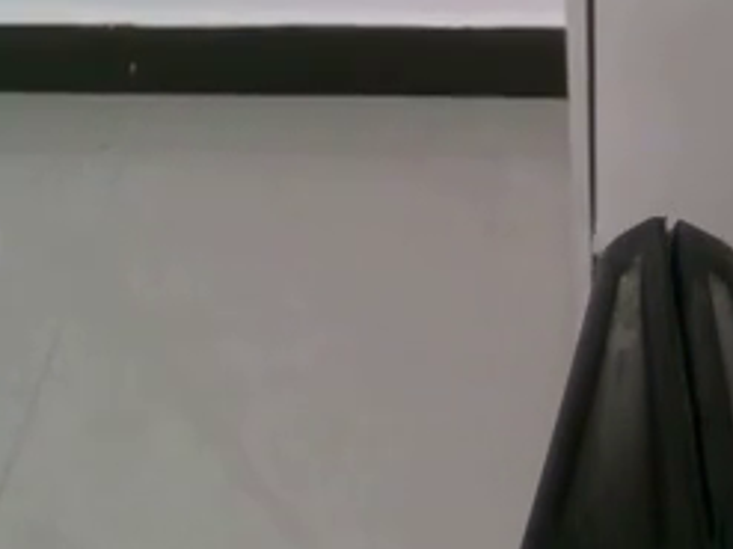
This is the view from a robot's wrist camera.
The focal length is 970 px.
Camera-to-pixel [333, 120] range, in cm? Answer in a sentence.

The distance from the camera to pixel [333, 120] is 74.4 cm.

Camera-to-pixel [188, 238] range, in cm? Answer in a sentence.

The distance from the camera to pixel [188, 238] is 70.3 cm.

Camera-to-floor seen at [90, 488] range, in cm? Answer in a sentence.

The distance from the camera to the floor seen at [90, 488] is 61.2 cm.

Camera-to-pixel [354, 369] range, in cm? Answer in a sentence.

The distance from the camera to pixel [354, 369] is 62.4 cm.

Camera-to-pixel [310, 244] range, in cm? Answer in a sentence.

The distance from the camera to pixel [310, 244] is 68.5 cm.

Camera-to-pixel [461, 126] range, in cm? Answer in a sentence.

The distance from the camera to pixel [461, 126] is 72.0 cm.

